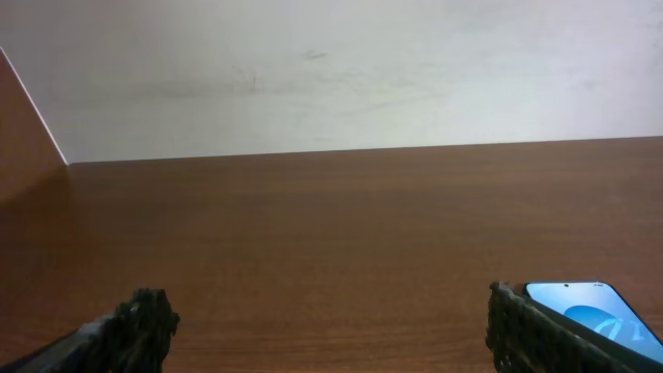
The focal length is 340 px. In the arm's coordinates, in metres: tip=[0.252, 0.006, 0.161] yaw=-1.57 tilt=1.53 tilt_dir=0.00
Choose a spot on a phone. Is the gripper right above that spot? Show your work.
Phone: pixel (587, 302)
Spot straight below the gripper: below the picture
Offset right in the picture ~ 0.211 m
Offset up in the picture ~ 0.137 m
Picture right, in the arm's axes = (cos(yaw), sin(yaw)) = (cos(-1.57), sin(-1.57)) = (0.001, -1.000)
Picture up, in the arm's axes = (-sin(yaw), cos(yaw)) = (1.000, 0.001)
Move = offset right * picture right + offset up * picture up = 0.211 * (0.001, -1.000) + 0.137 * (1.000, 0.001) = (0.137, -0.211) m
Goal = tip + move = (0.252, 0.006) + (0.137, -0.211) = (0.389, -0.205) m
Length of the move = sqrt(0.137**2 + (-0.211)**2) = 0.252 m
Lined up (within 0.02 m)? 0.252 >= 0.02, so no
